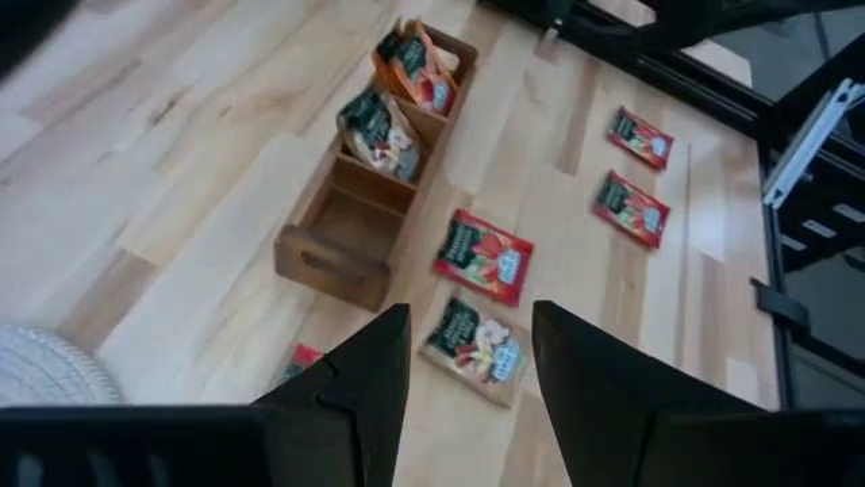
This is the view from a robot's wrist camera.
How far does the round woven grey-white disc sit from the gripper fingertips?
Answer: 10.4 inches
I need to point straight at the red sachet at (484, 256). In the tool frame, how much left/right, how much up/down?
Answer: 1.2 inches right and 2.9 inches down
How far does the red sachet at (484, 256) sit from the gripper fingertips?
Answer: 10.0 inches
